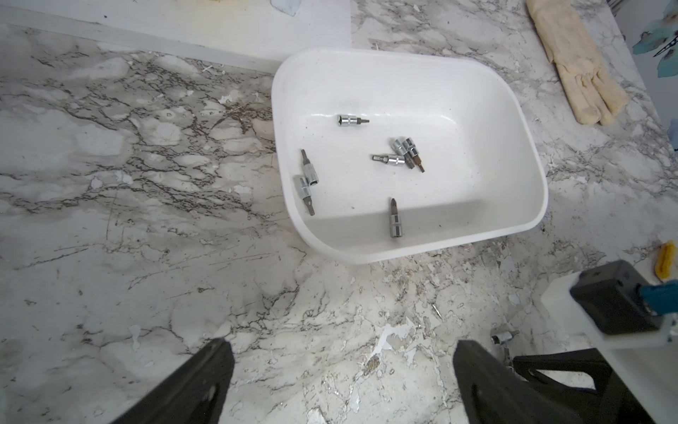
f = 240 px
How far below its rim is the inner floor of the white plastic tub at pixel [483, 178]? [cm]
6.3

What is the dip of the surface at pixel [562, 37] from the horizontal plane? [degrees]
1

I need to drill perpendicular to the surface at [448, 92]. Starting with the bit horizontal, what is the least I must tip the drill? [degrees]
8

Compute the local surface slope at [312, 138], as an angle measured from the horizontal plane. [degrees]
1

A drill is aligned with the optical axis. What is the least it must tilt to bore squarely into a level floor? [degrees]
22

